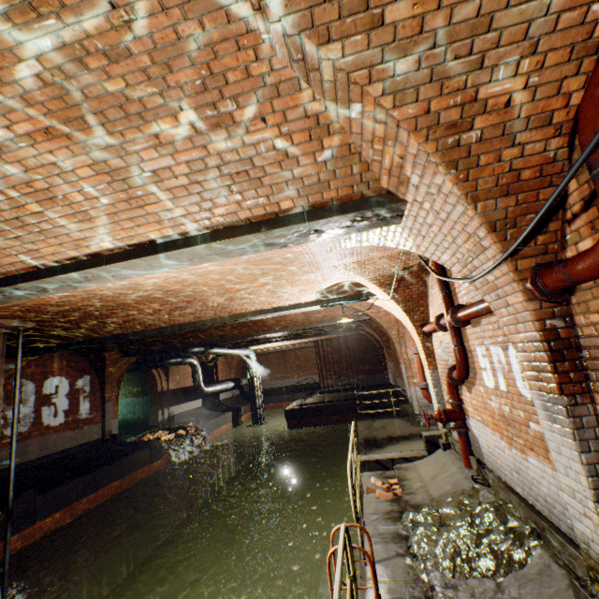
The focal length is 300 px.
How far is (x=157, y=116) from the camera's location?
2.19 metres

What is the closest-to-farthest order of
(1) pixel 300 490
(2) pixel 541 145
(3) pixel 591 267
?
(3) pixel 591 267
(2) pixel 541 145
(1) pixel 300 490

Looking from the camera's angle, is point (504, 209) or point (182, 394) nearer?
point (504, 209)

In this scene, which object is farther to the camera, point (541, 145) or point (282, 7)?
point (541, 145)

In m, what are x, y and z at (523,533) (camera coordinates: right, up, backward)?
(2.65, -2.76, -3.54)

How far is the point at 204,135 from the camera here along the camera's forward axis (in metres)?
2.37

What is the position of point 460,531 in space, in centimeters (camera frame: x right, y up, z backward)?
(210, -302, -390)

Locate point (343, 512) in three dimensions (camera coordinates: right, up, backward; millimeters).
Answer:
(2283, -11169, -15711)

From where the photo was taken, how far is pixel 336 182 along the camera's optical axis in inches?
116

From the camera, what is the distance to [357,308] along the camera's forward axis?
11.6m

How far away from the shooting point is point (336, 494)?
1755 cm

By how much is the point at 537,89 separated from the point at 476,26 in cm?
65

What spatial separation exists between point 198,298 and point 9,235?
4.25 m

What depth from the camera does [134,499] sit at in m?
12.6

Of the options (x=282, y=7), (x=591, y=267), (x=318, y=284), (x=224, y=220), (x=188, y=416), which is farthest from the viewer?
(x=188, y=416)

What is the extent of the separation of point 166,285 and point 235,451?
65.8 feet

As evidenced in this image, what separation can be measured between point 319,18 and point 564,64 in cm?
162

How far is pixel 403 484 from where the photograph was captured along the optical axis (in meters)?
6.21

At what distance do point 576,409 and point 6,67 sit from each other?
15.6 ft

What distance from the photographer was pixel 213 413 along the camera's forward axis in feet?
72.9

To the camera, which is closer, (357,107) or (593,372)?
(357,107)

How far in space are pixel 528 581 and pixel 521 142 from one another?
4289mm

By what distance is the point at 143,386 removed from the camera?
19578mm
